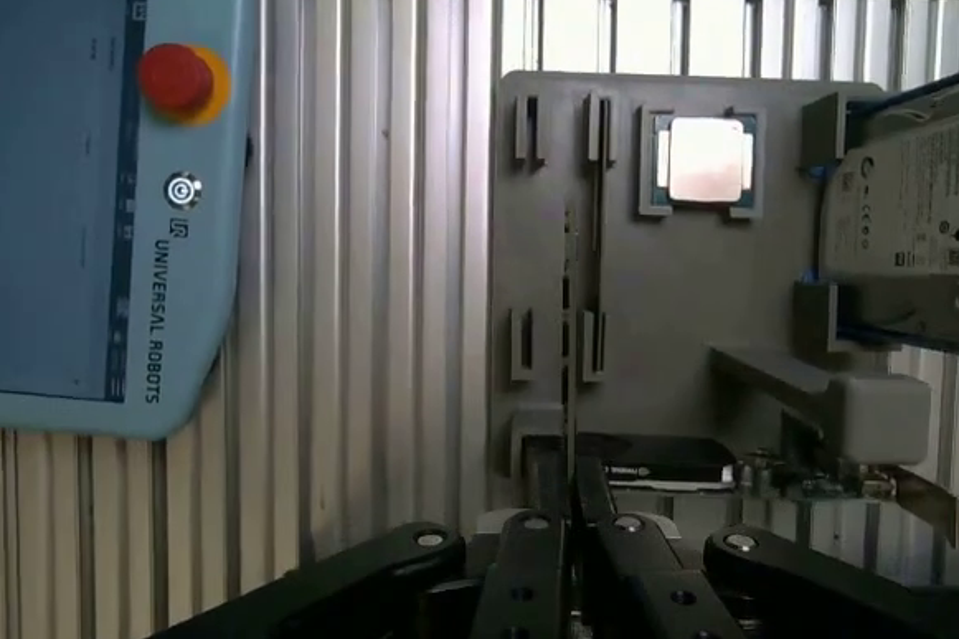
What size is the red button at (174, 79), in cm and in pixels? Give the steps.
Physical span ≈ 2.8 cm
Opposite edges: (152, 102), (197, 56)
Apparent span = √((197 - 152)² + (102 - 56)²) = 64 px
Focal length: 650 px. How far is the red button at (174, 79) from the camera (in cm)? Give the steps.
Distance = focal length × physical span / apparent span = 650 × 2.8 / 64 = 28.4 cm
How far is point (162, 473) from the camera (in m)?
0.357
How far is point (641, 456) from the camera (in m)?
0.287
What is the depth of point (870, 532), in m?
0.369
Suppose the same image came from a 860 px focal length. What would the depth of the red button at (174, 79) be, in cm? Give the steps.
Distance = focal length × physical span / apparent span = 860 × 2.8 / 64 = 37.6 cm
